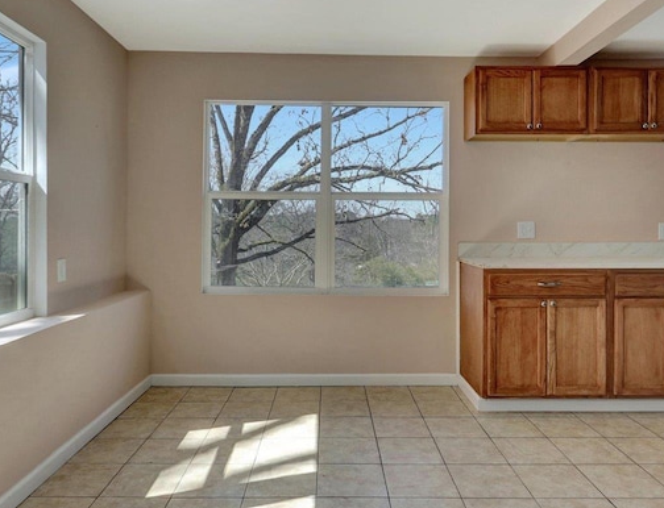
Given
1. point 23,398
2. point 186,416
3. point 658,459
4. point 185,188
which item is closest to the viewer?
point 23,398

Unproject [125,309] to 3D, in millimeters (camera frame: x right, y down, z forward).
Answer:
(-1396, 378, 3232)

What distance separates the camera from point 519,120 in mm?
3462

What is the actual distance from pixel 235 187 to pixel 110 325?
1376 mm

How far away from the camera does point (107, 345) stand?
2.98 m

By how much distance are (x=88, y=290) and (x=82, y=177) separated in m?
0.72

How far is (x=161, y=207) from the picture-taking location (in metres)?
3.68

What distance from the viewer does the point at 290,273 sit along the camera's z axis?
3.77 m

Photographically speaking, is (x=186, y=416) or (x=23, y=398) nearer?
(x=23, y=398)

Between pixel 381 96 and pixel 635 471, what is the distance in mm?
2872

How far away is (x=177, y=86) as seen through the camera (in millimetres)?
3652

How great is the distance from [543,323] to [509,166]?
127 centimetres

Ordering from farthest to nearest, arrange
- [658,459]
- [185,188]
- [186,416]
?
[185,188]
[186,416]
[658,459]

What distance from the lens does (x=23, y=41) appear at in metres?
2.44

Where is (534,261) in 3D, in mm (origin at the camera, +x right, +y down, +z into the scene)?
(1402, 50, 3368)

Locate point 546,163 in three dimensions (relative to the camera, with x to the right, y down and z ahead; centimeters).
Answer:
(166, -70, 377)

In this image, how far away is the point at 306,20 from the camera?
308 centimetres

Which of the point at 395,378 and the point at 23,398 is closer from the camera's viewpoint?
the point at 23,398

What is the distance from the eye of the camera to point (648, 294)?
3.21 meters

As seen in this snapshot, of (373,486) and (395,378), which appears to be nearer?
(373,486)

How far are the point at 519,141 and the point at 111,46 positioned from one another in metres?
3.08

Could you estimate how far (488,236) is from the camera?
3.78 meters

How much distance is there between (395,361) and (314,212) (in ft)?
4.35
